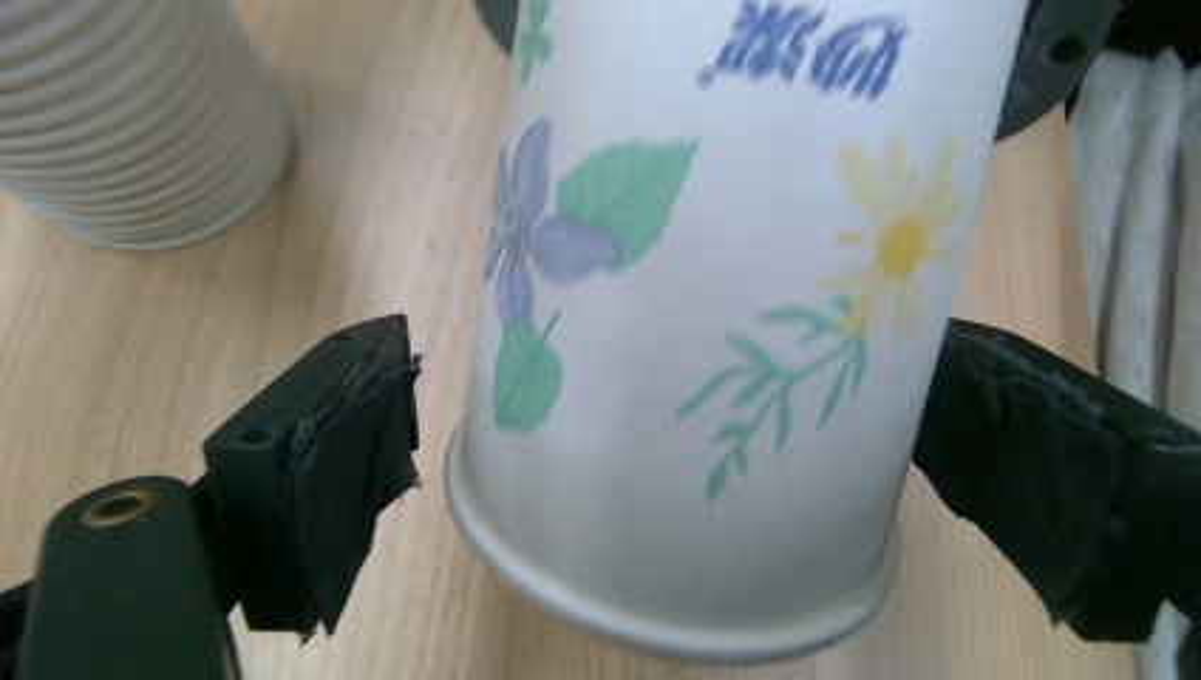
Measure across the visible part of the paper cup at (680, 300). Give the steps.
Physical size ≈ 5.2 cm
Opposite edges: (487, 269), (938, 342)
Size in the image = √((938 − 487)² + (342 − 269)²) = 457 px
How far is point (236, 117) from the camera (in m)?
0.16
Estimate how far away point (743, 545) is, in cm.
7.1
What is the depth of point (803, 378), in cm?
6.5
